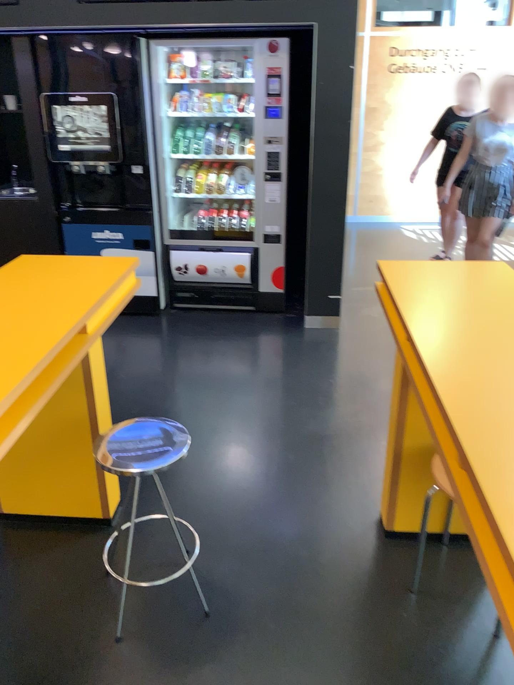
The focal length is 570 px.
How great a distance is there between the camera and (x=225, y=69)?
3.76 metres

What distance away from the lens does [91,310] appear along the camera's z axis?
6.52 ft

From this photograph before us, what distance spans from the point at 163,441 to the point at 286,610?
0.70 metres

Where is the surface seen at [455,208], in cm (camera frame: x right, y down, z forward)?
(150, -95, 430)

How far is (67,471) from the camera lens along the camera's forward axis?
6.92ft

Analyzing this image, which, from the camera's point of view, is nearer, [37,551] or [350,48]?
[37,551]

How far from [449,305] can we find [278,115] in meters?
2.37

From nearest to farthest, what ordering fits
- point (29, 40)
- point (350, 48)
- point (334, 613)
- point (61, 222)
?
point (334, 613)
point (350, 48)
point (29, 40)
point (61, 222)

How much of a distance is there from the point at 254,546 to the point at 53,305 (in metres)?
1.12

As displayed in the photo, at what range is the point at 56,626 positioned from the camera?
1.77 metres

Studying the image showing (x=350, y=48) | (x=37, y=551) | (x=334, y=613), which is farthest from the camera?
(x=350, y=48)

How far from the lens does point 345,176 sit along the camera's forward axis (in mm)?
3568

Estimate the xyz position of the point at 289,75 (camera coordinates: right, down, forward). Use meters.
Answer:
(0.22, -1.73, 3.79)

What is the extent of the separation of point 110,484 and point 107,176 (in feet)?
8.29

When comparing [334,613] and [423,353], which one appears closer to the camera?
[423,353]

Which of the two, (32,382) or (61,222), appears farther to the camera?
(61,222)

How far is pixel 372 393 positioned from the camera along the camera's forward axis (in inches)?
124

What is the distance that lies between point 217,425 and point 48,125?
2.33 meters

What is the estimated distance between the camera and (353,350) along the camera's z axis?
3662mm

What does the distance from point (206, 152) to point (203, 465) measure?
2443mm

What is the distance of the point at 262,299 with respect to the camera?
430 cm

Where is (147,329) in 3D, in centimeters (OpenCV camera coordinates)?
(-76, -4, 398)

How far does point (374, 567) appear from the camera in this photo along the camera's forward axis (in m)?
1.99
